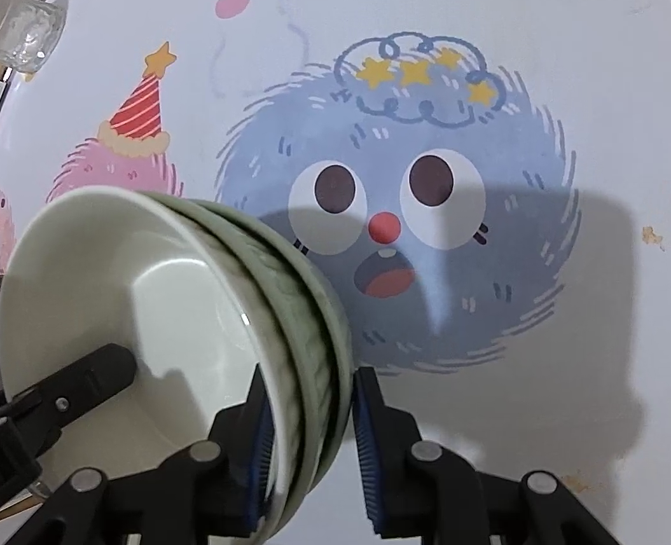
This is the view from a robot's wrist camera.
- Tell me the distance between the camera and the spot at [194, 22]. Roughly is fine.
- roughly 21 centimeters
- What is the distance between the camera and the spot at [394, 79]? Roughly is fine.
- roughly 17 centimeters
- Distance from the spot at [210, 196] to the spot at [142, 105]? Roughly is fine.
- roughly 9 centimeters
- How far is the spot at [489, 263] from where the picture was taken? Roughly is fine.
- roughly 17 centimeters
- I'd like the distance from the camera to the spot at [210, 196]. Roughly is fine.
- roughly 21 centimeters
